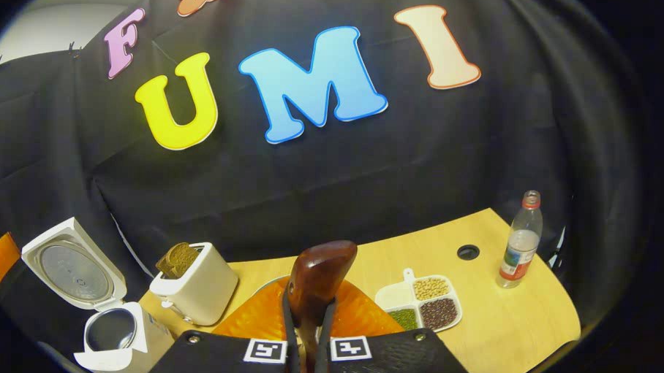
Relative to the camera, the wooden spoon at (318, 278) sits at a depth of 9 cm.
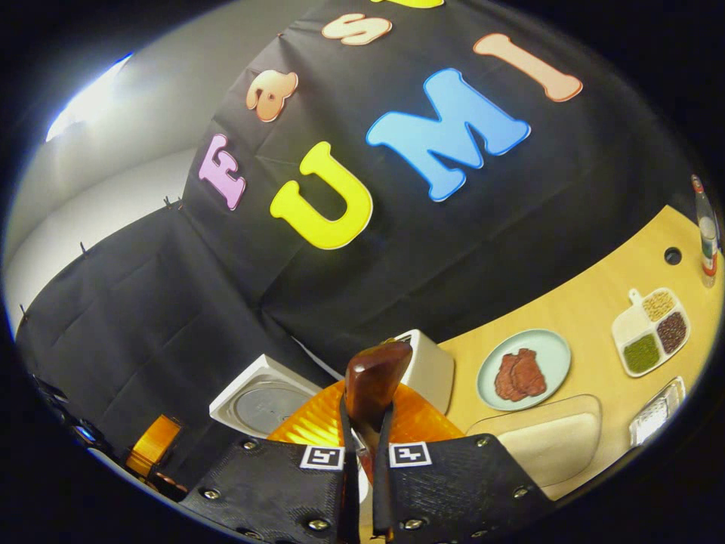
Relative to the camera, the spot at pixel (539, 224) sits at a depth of 47 cm.
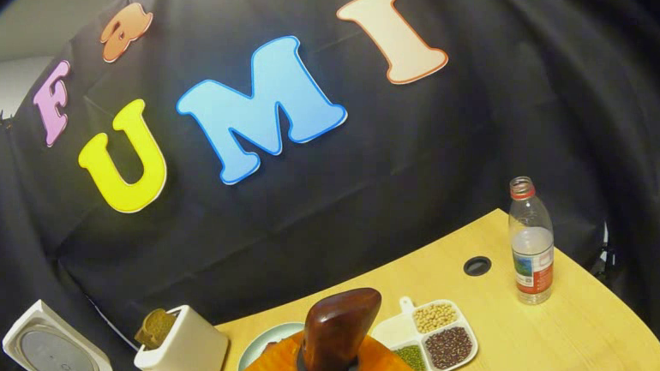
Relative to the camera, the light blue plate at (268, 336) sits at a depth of 50 cm.
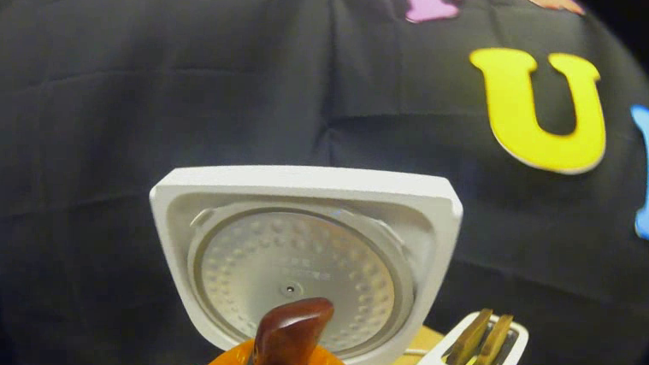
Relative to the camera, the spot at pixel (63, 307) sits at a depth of 53 cm.
